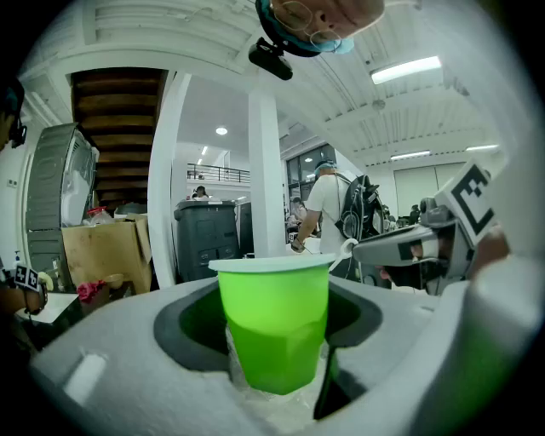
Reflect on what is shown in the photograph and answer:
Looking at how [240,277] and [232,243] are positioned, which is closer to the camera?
[240,277]

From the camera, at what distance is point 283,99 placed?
150.3 cm

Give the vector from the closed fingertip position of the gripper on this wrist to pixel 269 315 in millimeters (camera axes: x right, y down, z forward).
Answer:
(-10, 6, -45)

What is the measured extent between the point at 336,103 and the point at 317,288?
2758 millimetres

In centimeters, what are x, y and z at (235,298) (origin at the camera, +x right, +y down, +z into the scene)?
(-2.4, 5.2, 7.1)

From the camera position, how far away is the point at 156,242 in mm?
668

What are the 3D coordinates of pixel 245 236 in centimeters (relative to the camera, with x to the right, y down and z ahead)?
(-33.1, 24.6, 152.7)

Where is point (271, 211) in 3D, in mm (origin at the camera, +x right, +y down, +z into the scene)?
(-14, -37, 1067)

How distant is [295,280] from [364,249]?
0.126 m

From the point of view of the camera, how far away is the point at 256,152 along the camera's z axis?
101.9 centimetres

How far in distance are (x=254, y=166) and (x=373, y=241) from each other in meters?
1.078

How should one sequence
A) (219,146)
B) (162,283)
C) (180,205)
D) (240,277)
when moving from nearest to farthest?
(240,277) < (162,283) < (180,205) < (219,146)

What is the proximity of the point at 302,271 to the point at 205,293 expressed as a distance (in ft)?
0.215

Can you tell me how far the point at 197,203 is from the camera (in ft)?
3.034

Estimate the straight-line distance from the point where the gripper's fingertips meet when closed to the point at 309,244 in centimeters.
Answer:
120.7

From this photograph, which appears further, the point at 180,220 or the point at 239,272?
the point at 180,220

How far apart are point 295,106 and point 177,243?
7.982 feet

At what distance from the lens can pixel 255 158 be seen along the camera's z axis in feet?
3.394

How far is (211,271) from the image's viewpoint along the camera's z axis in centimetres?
98.8

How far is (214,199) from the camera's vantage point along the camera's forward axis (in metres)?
1.023

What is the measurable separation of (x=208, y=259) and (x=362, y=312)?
115.0 cm

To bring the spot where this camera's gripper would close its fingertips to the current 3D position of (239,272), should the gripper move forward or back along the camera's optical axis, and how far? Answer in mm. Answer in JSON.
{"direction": "back", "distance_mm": 40}

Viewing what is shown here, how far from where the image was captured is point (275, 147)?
1.114 metres

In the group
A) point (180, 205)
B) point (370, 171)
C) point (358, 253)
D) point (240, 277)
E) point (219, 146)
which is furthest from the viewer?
point (219, 146)

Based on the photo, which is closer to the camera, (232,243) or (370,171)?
(232,243)

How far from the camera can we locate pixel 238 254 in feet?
3.986

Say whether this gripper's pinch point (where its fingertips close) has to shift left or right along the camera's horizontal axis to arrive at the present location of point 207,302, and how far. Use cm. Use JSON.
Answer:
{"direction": "left", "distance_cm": 5.2}
